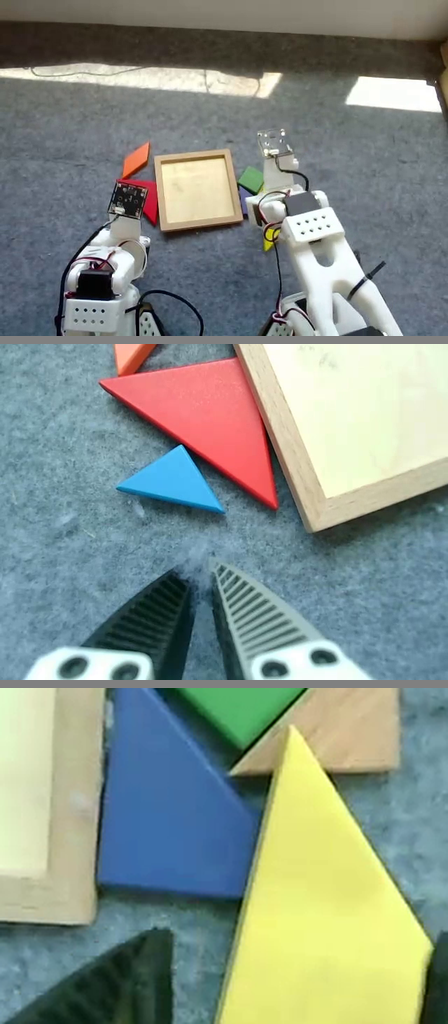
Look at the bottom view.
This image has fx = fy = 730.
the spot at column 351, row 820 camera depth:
0.15 metres
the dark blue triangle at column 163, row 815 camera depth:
0.15 metres
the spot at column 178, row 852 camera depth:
0.15 metres
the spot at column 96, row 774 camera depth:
0.16 metres
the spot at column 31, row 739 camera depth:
0.16 metres
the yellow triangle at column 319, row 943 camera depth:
0.15 metres
